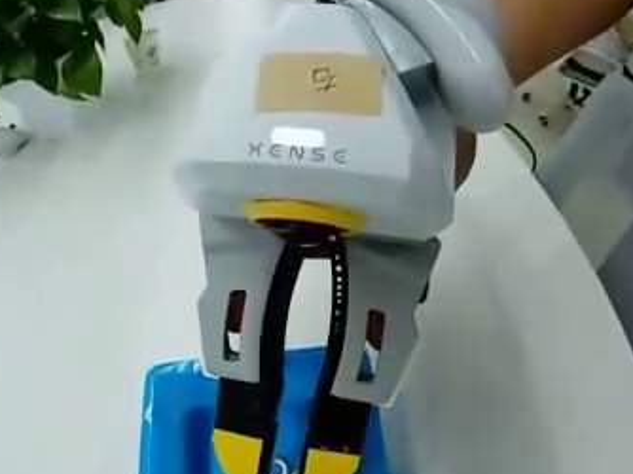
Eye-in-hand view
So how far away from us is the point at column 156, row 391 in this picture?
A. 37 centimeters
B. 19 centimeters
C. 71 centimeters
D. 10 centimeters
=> B
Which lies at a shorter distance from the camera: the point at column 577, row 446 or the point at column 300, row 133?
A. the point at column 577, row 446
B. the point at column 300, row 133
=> B
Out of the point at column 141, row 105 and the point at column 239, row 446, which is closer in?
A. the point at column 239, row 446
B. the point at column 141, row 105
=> A
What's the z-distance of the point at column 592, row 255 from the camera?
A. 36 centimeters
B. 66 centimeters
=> A
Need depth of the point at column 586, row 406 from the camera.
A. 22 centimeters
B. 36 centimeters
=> A
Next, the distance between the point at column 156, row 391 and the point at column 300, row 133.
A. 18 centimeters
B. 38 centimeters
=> A
